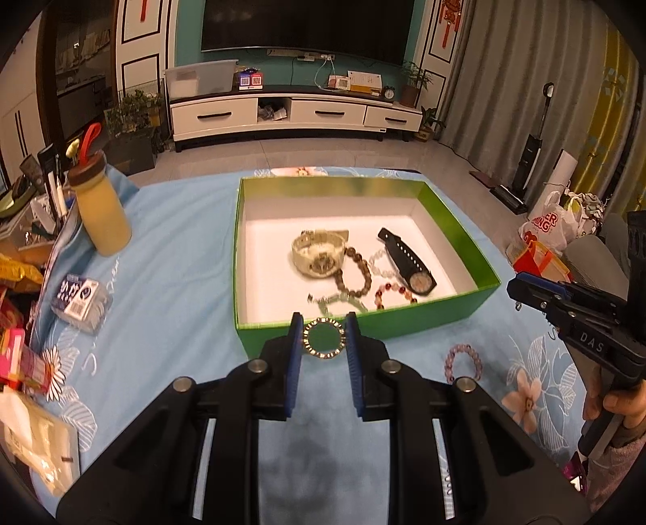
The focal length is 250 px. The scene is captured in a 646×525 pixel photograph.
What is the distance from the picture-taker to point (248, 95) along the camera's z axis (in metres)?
1.338

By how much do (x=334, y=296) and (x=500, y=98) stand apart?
8.201ft

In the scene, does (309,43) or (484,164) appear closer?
(309,43)

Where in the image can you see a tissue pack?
(81, 303)

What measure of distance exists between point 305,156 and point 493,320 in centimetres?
150.5

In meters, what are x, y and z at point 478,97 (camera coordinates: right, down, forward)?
(1.523, -1.549, 1.704)

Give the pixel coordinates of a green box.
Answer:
(363,325)

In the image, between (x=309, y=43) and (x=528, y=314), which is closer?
(x=528, y=314)

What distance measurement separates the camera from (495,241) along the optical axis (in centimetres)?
119.3

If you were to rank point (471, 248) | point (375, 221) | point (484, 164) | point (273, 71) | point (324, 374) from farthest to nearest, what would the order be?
point (484, 164), point (273, 71), point (375, 221), point (471, 248), point (324, 374)

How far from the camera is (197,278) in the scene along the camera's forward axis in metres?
0.268

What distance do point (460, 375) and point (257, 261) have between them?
27.6 centimetres

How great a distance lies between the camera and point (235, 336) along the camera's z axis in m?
0.228

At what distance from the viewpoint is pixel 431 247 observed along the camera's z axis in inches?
14.07

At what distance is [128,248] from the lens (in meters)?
0.279

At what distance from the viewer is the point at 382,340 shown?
0.245m

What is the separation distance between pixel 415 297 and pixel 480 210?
1532mm

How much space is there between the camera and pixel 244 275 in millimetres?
271

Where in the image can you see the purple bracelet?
[463, 360]

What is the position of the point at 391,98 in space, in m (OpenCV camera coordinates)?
(0.600, -1.375, 1.798)

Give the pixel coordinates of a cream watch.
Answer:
(319,255)

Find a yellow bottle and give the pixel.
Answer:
(103,210)

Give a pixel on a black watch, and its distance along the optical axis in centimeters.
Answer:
(408,259), 30.2 centimeters
